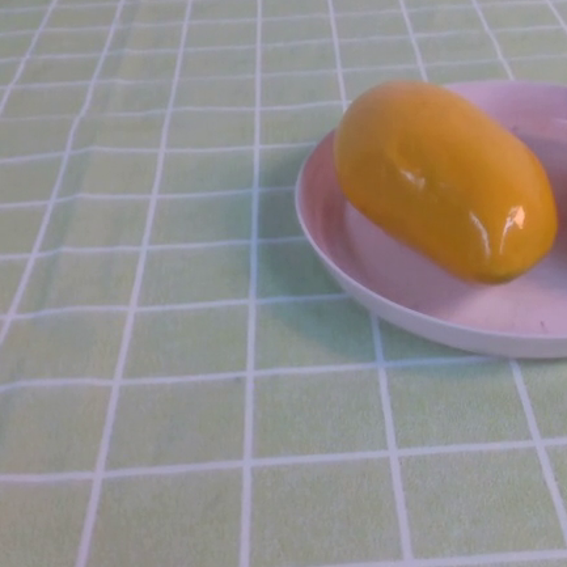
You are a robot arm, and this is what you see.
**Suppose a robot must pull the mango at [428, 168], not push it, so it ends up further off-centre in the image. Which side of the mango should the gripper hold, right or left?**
right

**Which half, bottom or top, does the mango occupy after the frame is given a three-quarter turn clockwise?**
top

